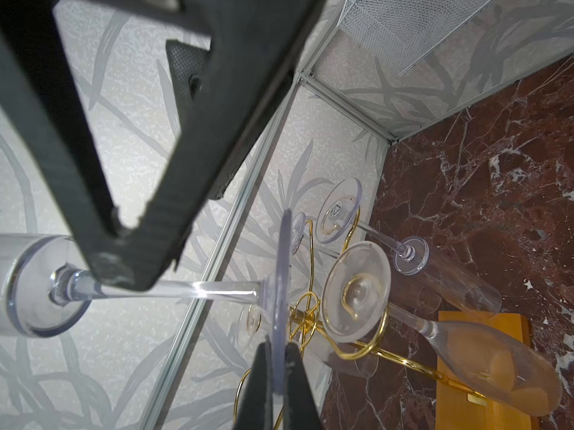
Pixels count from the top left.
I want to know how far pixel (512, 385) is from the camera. 8.3 inches
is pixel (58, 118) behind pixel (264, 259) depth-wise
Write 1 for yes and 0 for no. 0
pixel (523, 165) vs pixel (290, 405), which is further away pixel (523, 165)
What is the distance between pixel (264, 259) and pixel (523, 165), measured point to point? 22.3 inches
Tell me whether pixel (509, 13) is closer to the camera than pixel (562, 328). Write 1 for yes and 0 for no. 0
